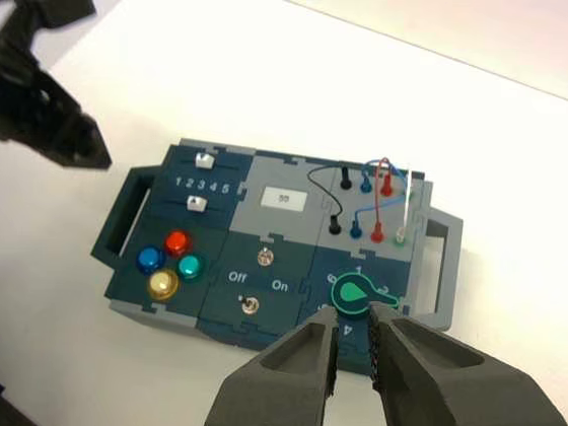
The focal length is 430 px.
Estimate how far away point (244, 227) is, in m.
0.473
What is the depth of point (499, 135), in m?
0.610
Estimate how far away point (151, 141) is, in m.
0.652
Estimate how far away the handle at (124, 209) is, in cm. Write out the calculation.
Real size ≈ 12.4 cm
Opposite edges: (102, 261), (144, 167)
Apparent size = √((144 − 102)² + (261 − 167)²) = 103 px
Depth = focal length × real size / apparent size = 430 × 12.4 / 103 = 51.8 cm
